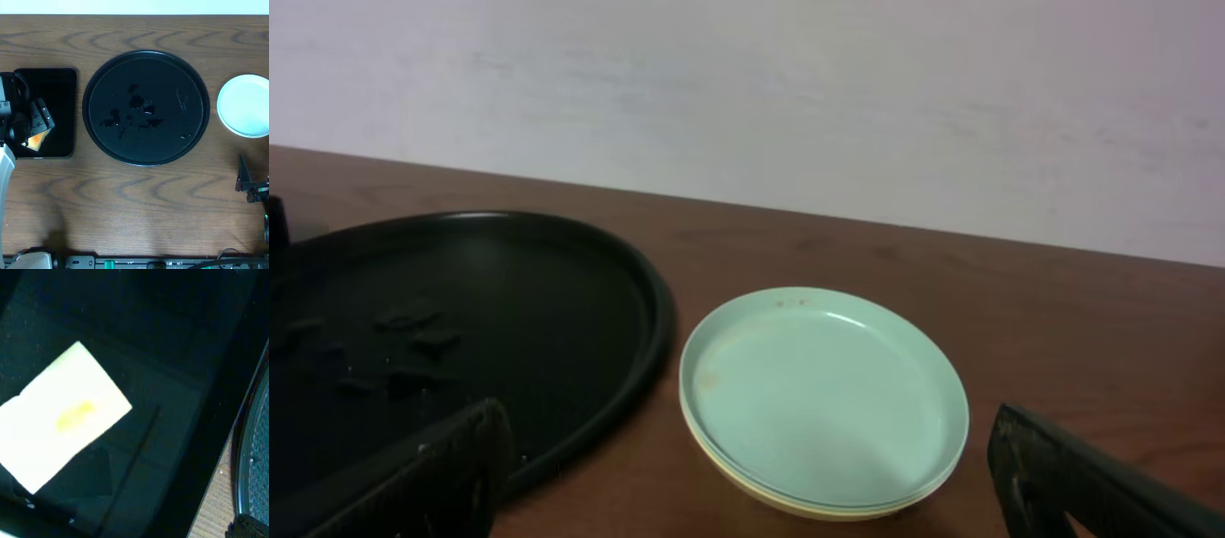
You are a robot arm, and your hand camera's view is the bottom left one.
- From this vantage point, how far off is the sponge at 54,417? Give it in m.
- Approx. 0.218 m.
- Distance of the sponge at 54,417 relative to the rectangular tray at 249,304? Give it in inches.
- Approx. 7.0 in.
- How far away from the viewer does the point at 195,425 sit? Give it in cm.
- Approx. 27.4 cm.
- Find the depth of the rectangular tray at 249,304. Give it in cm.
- Approx. 28.7 cm.
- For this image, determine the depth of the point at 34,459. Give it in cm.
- Approx. 21.5 cm.
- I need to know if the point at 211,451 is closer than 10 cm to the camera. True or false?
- False.
